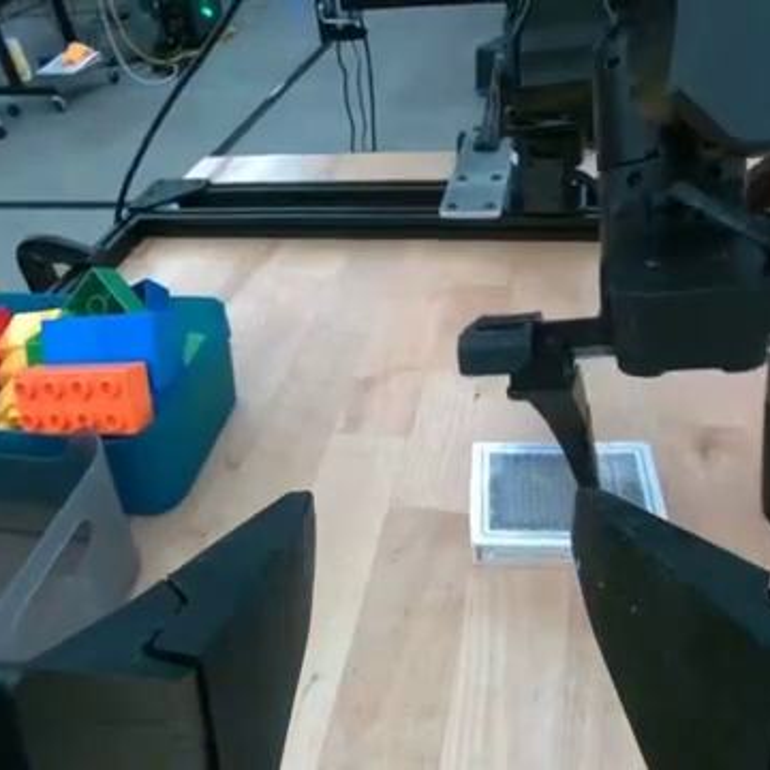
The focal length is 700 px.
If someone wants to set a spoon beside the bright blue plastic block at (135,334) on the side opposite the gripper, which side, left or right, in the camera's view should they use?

left

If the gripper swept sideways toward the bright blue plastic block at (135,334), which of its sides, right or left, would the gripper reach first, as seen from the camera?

right

